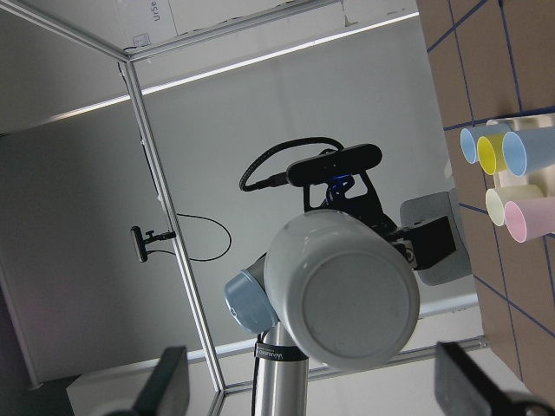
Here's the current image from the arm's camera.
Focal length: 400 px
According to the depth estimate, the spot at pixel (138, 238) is 131 cm from the camera.
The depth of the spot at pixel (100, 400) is 275 cm.
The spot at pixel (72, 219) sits 267 cm from the camera.
